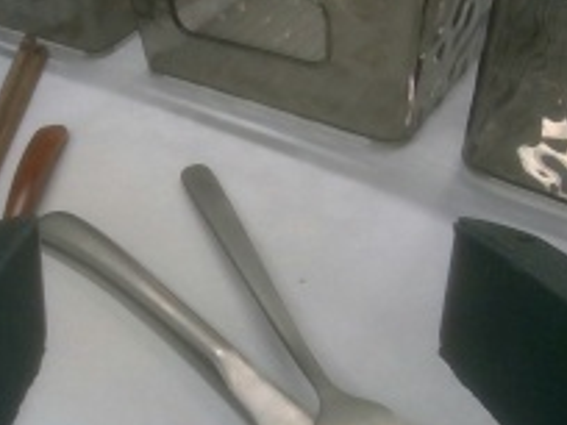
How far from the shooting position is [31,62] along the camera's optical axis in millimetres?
333

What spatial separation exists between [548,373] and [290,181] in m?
0.178

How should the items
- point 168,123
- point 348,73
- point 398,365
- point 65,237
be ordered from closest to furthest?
1. point 398,365
2. point 65,237
3. point 348,73
4. point 168,123

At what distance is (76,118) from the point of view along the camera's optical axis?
29.8cm

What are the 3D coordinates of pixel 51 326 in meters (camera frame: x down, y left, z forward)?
(0.041, 0.083, 0.207)

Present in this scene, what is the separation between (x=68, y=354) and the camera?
0.653 feet

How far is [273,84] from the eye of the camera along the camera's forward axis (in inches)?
10.98

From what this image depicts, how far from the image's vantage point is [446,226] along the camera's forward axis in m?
0.234

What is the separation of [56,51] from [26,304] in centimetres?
30.4

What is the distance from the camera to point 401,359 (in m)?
0.195

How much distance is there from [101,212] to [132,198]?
0.014 metres

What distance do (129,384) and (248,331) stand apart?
4.3 cm

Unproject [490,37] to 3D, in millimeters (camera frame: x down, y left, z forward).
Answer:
(-57, -66, 210)

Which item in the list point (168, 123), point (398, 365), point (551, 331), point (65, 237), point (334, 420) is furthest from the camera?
point (168, 123)

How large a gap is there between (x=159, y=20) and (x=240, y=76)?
5.0cm

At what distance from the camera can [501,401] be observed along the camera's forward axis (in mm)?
92

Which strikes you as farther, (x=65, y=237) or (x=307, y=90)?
(x=307, y=90)

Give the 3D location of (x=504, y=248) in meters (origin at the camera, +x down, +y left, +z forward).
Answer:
(0.005, -0.031, 0.092)

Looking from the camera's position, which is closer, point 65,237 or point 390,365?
point 390,365

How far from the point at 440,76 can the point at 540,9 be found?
3.05 inches

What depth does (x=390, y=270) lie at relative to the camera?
22.0 centimetres

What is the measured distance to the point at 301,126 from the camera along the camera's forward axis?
0.924 feet

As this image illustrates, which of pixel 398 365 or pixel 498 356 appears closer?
pixel 498 356
